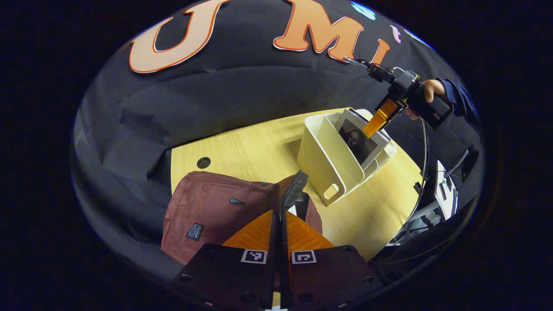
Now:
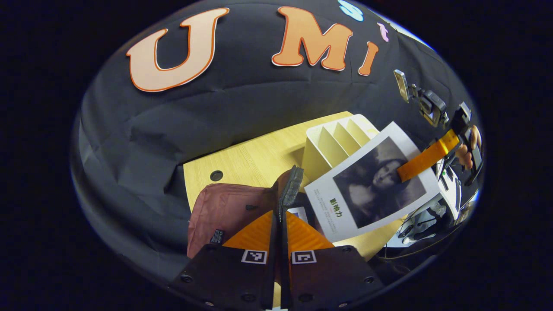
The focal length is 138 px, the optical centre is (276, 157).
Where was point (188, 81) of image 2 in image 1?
[181, 61]
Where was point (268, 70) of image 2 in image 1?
[268, 53]
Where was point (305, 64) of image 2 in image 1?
[310, 50]
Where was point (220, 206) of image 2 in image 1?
[201, 197]
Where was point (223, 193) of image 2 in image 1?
[205, 183]
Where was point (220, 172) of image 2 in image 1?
[208, 160]
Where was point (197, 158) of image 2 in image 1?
[186, 143]
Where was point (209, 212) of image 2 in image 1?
[189, 203]
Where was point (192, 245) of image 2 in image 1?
[167, 238]
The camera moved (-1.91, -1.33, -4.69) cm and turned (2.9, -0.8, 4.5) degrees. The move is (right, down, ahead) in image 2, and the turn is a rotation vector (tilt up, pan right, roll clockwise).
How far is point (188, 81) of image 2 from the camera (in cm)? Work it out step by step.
Same point in image 1: (181, 61)
Lens distortion: too large to triangulate
Depth by eye ≈ 26.3 cm
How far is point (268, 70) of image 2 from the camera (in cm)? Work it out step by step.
Same point in image 1: (268, 53)
Lens distortion: too large to triangulate
Depth by eye ≈ 35.8 cm
